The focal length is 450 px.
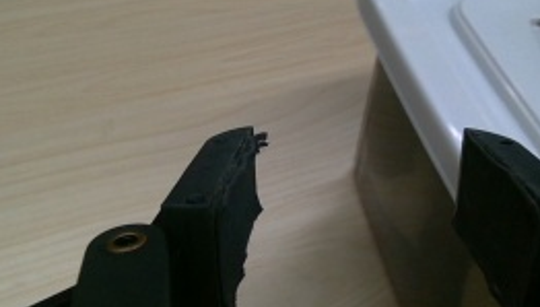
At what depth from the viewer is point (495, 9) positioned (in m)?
0.19

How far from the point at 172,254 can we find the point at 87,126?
9.72 inches

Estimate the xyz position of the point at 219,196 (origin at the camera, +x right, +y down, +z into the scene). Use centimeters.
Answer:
(-0.8, 0.7, 7.9)

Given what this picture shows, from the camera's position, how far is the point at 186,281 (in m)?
0.08

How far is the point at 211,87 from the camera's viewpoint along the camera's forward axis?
33.1cm

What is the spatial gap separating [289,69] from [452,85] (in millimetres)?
203

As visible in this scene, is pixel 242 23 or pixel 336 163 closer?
pixel 336 163

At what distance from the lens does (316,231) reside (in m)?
0.26

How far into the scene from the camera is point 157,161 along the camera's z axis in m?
0.28

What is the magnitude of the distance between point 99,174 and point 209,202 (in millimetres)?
221

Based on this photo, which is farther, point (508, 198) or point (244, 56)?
point (244, 56)

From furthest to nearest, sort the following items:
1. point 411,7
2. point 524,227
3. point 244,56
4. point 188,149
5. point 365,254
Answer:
point 244,56
point 188,149
point 365,254
point 411,7
point 524,227

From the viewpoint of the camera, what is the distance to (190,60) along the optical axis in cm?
34.7

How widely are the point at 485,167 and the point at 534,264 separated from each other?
23 millimetres

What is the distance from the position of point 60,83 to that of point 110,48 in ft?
0.15

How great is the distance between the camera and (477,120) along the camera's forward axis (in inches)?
5.81

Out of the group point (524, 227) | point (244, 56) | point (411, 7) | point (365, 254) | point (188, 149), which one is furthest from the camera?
point (244, 56)

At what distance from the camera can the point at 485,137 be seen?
0.304 ft

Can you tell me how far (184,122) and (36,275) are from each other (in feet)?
0.40

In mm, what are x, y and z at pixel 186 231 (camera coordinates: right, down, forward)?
(-13, 13, 76)

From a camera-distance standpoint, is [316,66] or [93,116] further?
[316,66]

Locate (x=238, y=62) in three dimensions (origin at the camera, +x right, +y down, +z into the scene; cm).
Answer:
(-2.4, -7.0, 34.9)

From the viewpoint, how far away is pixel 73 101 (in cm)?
31.3
